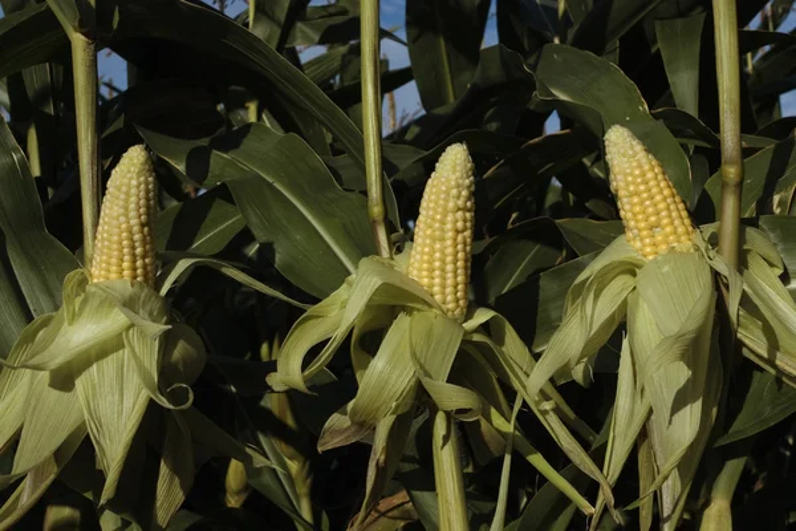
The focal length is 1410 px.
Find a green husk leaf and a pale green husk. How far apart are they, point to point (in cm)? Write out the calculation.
Green husk leaf: at (675, 367), depth ≈ 97.6 cm
Pale green husk: at (419, 372), depth ≈ 98.1 cm
Offset across the image ≈ 17.7 cm
Depth offset = 98.1 - 97.6 = 0.5 cm
Straight-line distance = sqrt(offset across the image^2 + depth offset^2) = sqrt(17.7^2 + 0.5^2) = 17.7 cm
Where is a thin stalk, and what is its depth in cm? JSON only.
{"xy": [86, 134], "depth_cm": 109.6}
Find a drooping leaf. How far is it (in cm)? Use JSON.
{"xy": [284, 201], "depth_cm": 129.4}
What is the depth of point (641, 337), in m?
1.00
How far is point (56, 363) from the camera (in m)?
1.02
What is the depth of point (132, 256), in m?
1.06
